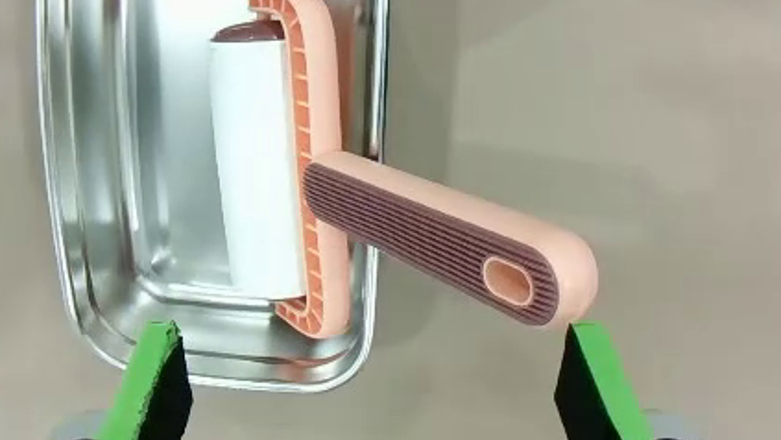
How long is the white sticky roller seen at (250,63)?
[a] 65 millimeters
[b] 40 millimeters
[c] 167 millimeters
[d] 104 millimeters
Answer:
d
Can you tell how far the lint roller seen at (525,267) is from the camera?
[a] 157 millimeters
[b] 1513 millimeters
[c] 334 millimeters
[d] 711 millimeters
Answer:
a
